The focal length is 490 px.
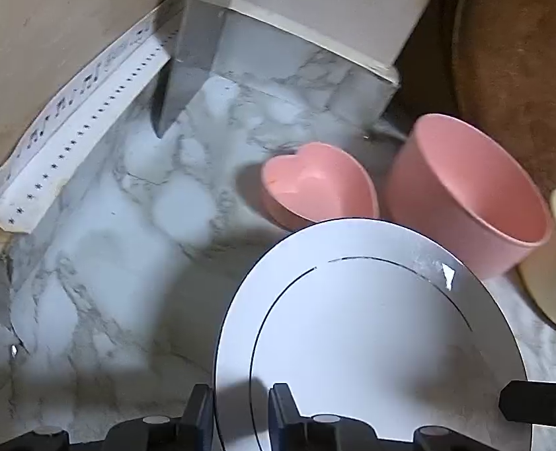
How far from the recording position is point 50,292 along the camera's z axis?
0.655ft

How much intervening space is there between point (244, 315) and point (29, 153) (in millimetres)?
99

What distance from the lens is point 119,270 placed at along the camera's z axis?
0.222 meters

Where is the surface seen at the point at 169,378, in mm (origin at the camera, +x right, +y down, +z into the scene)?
(-45, 64, 197)

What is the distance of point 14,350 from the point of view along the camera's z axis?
0.177 meters

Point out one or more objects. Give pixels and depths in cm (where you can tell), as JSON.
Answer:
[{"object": "white plate", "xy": [371, 353], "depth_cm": 19.5}, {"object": "pink bowl", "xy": [465, 194]}, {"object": "pink heart-shaped dish", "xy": [316, 185], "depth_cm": 30.5}, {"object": "marble counter", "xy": [114, 247], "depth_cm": 22.8}]

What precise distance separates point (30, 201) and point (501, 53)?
0.302m

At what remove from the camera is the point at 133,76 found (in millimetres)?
228

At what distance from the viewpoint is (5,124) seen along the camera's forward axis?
0.470ft

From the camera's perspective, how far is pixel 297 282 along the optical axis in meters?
0.191

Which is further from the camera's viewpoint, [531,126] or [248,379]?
[531,126]

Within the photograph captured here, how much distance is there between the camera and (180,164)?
283mm

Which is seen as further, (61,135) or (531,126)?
(531,126)

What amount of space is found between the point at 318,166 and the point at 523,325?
0.180m

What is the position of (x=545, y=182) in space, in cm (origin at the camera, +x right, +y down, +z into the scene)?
(22.8, -4.1, 37.8)

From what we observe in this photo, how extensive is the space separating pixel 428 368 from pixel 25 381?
0.168 m

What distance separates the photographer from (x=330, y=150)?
1.018 feet

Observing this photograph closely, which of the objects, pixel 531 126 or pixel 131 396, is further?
pixel 531 126
